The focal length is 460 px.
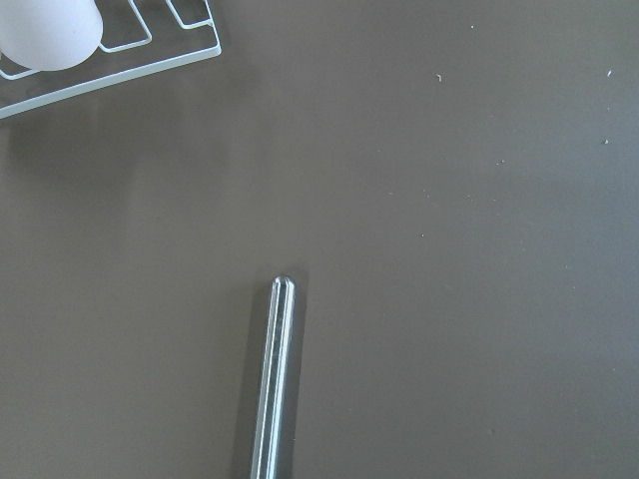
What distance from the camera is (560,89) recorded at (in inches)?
18.02

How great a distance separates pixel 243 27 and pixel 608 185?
38.4 centimetres

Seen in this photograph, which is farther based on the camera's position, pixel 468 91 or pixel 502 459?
pixel 468 91

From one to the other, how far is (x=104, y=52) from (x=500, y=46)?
0.38m

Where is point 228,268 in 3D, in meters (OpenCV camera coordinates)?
(-0.083, 0.024, 0.417)

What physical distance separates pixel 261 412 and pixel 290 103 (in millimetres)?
278

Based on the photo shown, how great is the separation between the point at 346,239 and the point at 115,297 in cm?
21.2

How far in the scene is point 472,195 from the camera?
44.1 cm

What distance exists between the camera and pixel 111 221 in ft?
1.35

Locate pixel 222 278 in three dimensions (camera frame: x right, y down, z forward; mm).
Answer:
(-88, 33, 416)

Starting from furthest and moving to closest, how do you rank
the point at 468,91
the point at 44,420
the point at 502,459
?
the point at 468,91 > the point at 502,459 > the point at 44,420

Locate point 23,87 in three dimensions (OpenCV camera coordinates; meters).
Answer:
(-0.264, -0.138, 0.411)

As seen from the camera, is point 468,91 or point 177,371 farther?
point 468,91

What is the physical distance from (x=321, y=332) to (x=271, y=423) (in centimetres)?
8.8

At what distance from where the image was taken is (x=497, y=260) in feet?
1.44

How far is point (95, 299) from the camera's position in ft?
1.33

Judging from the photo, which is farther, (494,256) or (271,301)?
(494,256)

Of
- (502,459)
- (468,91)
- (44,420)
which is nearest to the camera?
(44,420)

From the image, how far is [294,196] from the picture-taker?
0.43 metres

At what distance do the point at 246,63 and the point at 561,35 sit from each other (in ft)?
1.03

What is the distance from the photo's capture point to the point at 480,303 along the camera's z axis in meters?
0.43

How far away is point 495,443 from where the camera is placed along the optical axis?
42.2 centimetres

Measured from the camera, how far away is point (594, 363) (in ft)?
1.43
